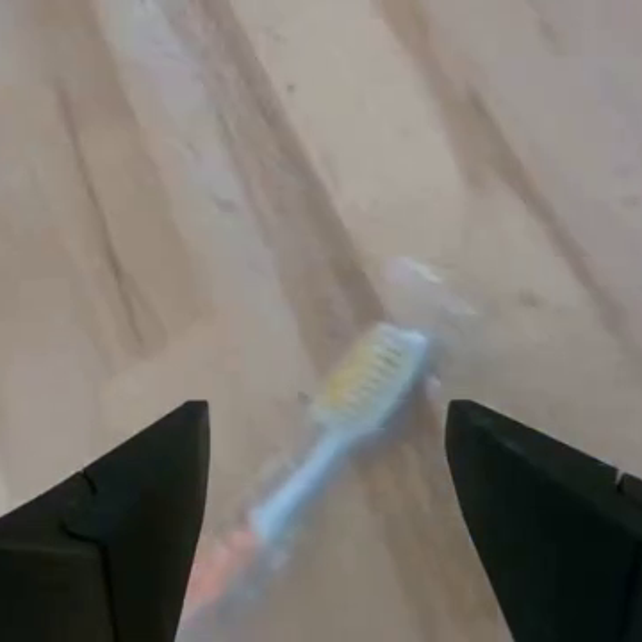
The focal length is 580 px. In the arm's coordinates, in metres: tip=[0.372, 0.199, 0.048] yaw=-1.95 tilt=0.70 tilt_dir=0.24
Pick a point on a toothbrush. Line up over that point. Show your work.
Toothbrush: pixel (366, 389)
Where the gripper would land: (389, 424)
Gap right in the picture ≈ -0.006 m
Gap up in the picture ≈ 0.009 m
Picture right, in the arm's axes = (cos(yaw), sin(yaw)) = (cos(-1.95), sin(-1.95)) = (-0.370, -0.929)
Picture up, in the arm's axes = (-sin(yaw), cos(yaw)) = (0.929, -0.370)
Move = gap right × picture right + gap up × picture up = -0.006 × (-0.370, -0.929) + 0.009 × (0.929, -0.370) = (0.011, 0.002) m
Target = tip + move = (0.372, 0.199) + (0.011, 0.002) = (0.383, 0.201) m
Distance to move = √(0.011² + 0.002²) = 0.011 m
Lined up already (within 0.02 m)? 0.011 < 0.02, so yes
